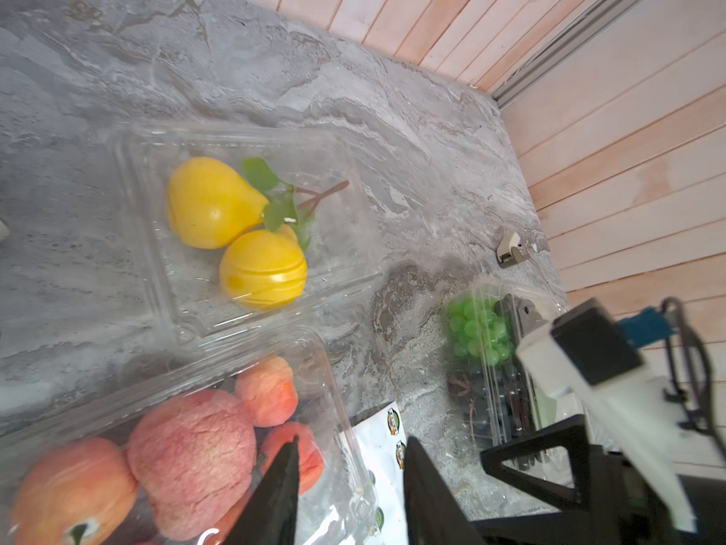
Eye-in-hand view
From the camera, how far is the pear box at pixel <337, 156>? 34.4cm
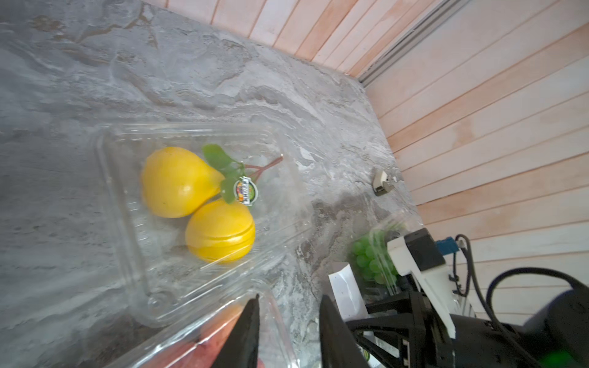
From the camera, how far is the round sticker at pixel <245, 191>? 17.6cm
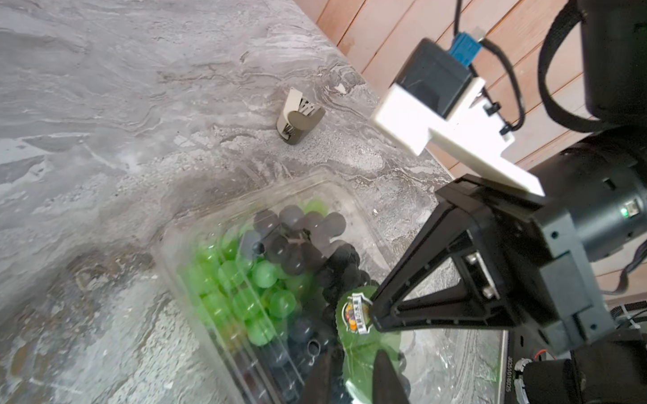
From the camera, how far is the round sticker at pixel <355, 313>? 19.1cm
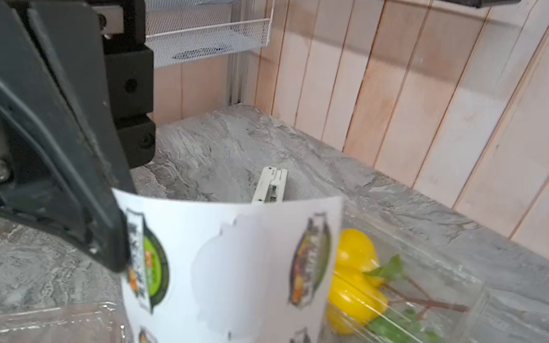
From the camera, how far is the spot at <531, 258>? 51.8cm
